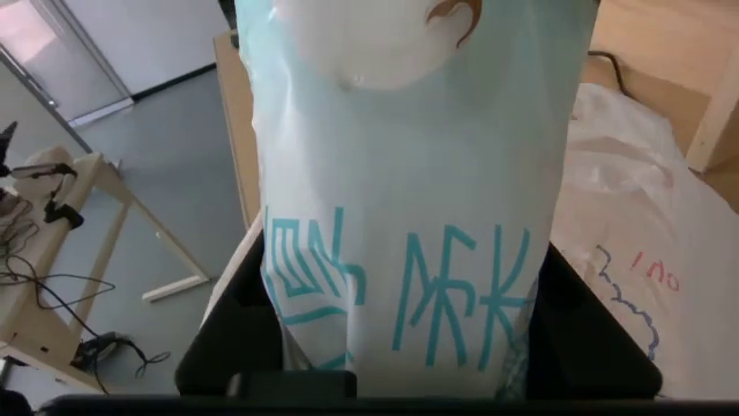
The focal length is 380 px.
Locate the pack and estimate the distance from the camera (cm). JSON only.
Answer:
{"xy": [403, 208], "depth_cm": 7.0}

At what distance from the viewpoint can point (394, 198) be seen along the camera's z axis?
0.070 metres

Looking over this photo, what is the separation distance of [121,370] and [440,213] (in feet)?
5.946

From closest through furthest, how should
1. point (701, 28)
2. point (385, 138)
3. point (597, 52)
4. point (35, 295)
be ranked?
point (385, 138) → point (701, 28) → point (597, 52) → point (35, 295)

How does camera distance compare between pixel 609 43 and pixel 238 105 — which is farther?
pixel 238 105

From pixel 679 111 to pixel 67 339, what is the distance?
54.70 inches

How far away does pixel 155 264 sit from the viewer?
1.842 m

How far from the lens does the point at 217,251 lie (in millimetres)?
1749

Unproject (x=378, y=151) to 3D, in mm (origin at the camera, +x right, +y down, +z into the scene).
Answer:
(2, -10, 70)

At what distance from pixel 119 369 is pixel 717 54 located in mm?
1890

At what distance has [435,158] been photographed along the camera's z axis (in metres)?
0.069

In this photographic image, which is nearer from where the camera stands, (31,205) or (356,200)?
(356,200)

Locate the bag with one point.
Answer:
(652, 242)

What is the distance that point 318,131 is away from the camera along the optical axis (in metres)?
0.070

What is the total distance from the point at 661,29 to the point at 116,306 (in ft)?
6.768

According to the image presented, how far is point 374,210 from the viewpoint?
7.0 cm

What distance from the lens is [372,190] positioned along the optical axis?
70 mm

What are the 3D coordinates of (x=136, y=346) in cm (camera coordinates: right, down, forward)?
(-94.6, 56.5, 152.8)

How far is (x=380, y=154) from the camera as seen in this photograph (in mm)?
70
